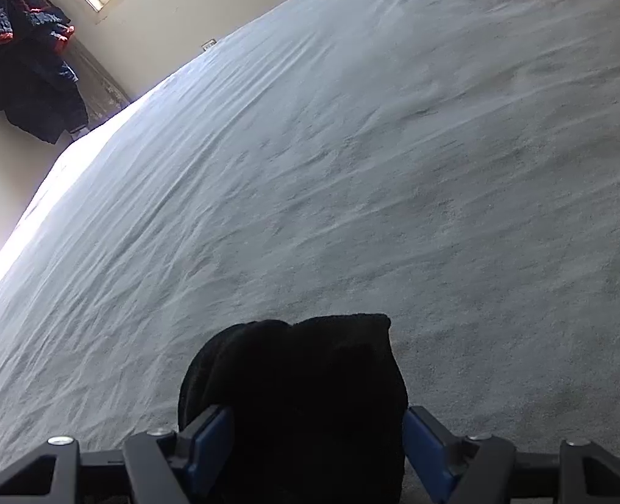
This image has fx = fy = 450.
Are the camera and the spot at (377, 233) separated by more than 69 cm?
No.
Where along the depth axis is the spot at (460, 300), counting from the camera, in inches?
9.4 in.
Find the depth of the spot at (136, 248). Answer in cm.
54.7 cm.
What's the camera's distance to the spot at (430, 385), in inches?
8.3 in.
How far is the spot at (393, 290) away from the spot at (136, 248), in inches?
15.2 in.
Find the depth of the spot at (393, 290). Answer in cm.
27.0 cm.
